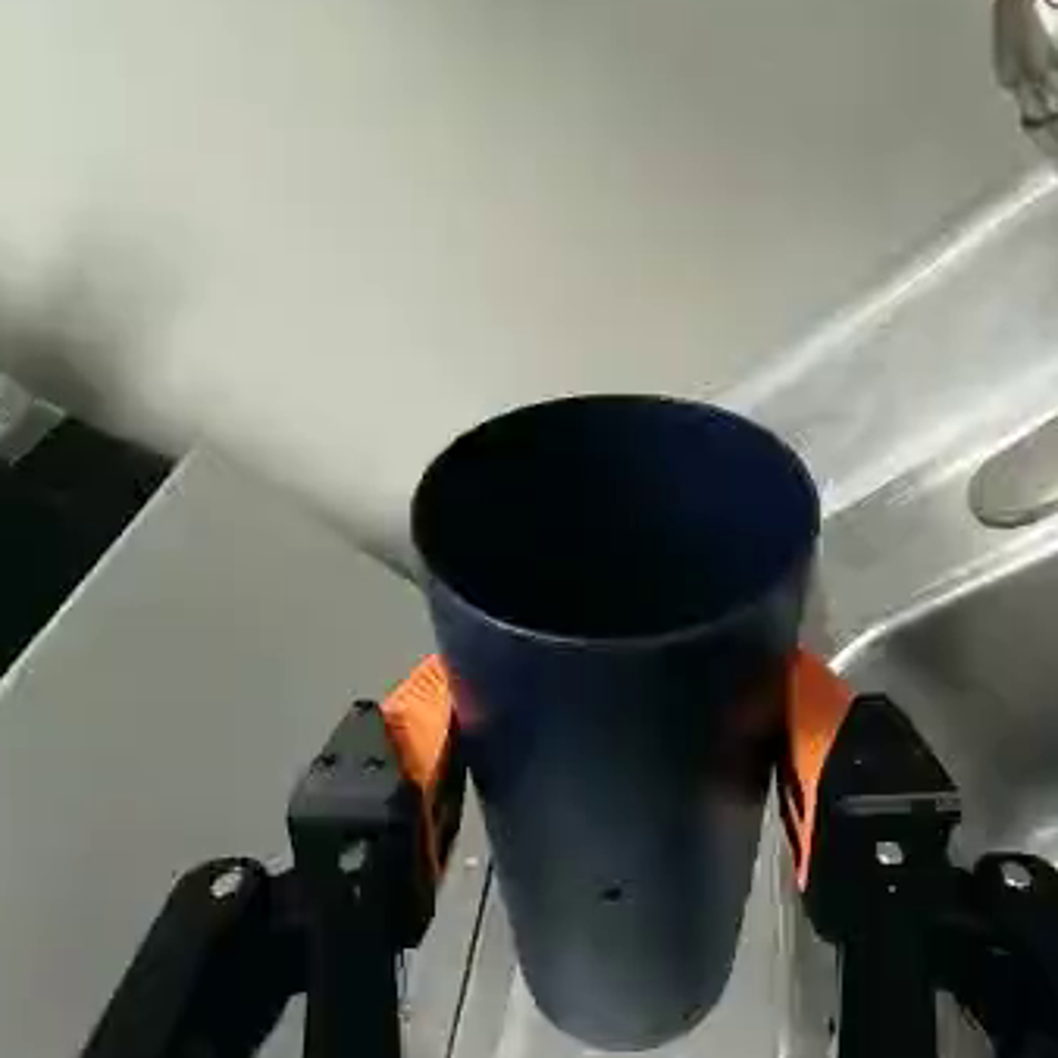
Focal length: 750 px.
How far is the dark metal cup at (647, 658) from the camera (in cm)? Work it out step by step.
Real span: about 15.5 cm
Opposite edges: (589, 399), (722, 989)
Apparent span = sqrt((722 - 589)^2 + (989 - 399)^2) = 605 px
Distance = focal length * real span / apparent span = 750 * 15.5 / 605 = 19.2 cm
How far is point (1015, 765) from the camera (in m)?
0.45
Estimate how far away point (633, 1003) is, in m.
0.19
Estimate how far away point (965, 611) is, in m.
0.39
